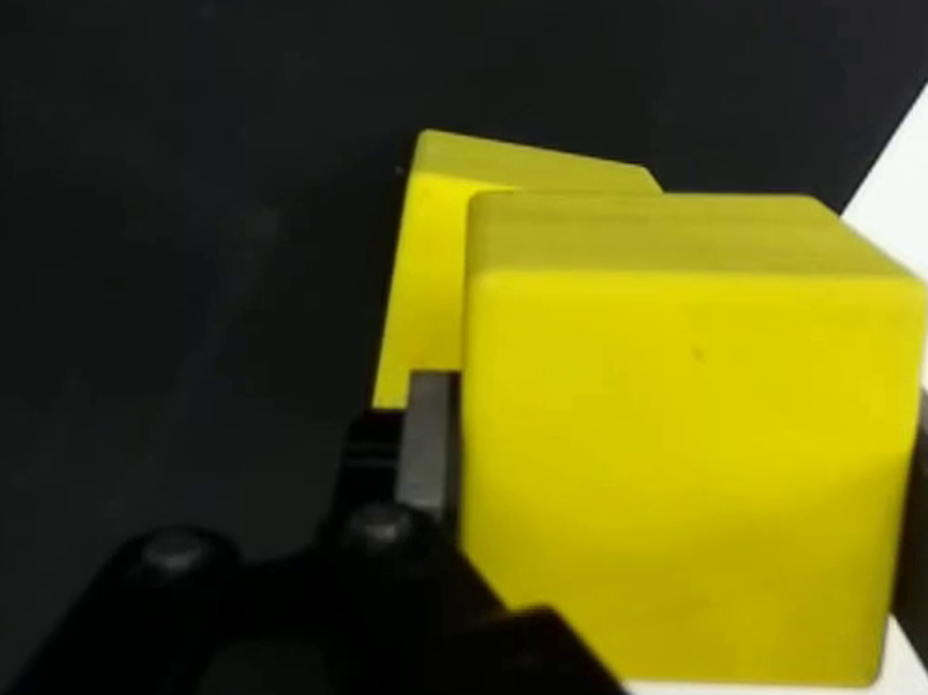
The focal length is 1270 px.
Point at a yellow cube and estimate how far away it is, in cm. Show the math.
Pixel: (692, 324)
Edge pixels: (462, 432), (912, 443)
Span in the image = √((912 - 462)² + (443 - 432)²) = 450 px
Actual span ≈ 5.1 cm
Depth = focal length × actual span / span in the image = 1270 × 5.1 / 450 = 14.4 cm
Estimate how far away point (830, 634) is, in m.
0.15
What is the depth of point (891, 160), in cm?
26.6
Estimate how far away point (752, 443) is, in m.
0.14
